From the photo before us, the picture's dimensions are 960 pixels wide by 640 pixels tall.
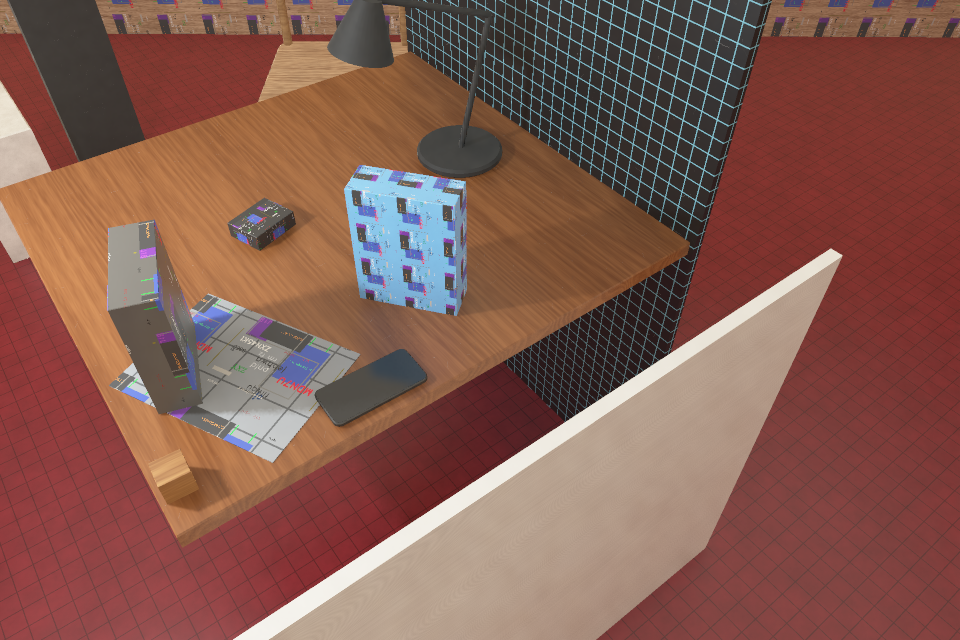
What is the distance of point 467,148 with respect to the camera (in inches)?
57.49

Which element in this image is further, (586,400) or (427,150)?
(586,400)

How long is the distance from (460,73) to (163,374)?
0.973 m

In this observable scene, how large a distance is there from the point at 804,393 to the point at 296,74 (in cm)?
174.6

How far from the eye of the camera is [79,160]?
2.681 meters

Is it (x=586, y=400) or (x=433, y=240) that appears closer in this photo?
(x=433, y=240)

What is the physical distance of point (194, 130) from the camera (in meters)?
1.529

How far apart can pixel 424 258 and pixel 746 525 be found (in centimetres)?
112.5

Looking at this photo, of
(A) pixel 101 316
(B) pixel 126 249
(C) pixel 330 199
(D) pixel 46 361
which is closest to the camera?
(B) pixel 126 249

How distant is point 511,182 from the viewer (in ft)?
4.641

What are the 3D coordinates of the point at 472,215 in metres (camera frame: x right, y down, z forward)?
(-0.013, -0.187, 1.344)

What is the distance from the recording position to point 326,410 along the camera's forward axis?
1.029 metres

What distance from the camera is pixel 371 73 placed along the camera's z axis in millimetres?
1699

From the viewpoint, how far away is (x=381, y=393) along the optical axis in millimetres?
1050

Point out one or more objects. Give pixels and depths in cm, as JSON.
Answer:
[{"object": "box", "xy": [261, 223], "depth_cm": 127.6}]

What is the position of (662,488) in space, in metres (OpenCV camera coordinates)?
(0.295, 0.273, 1.216)

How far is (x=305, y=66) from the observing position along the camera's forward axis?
2335 mm

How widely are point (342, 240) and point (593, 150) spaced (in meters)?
0.493
